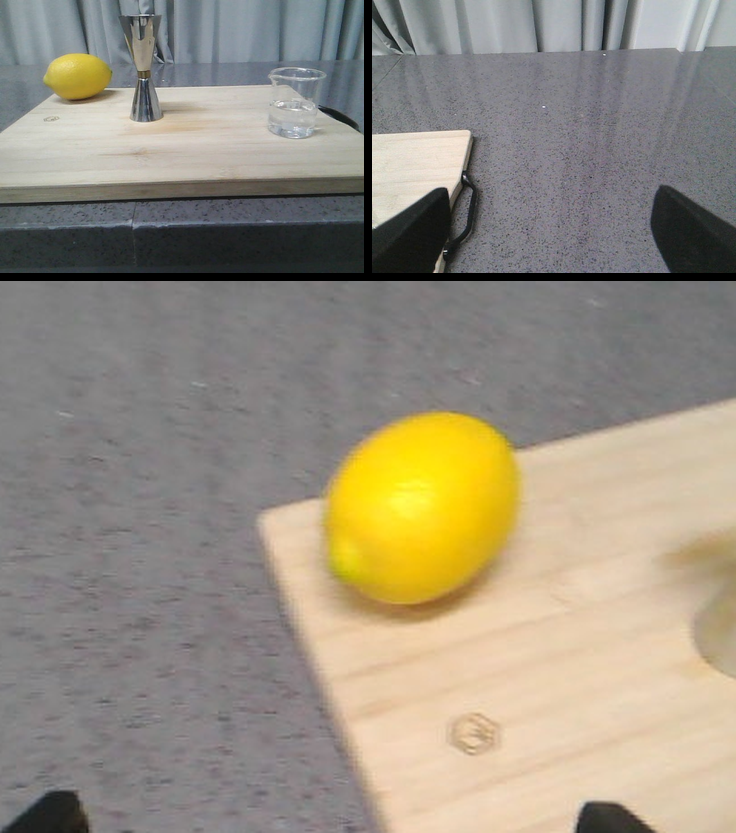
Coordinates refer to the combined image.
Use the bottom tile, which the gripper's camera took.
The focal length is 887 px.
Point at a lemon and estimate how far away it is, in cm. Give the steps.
Location: (422, 507)
Edge pixels: (323, 510), (518, 510)
Size in pixels = 518 - 323 = 195 px
Real size ≈ 7.1 cm
Depth = focal length * real size / size in pixels = 887 * 7.1 / 195 = 32.3 cm
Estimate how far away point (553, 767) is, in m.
0.293
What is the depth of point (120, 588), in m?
0.373
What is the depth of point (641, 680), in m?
0.317
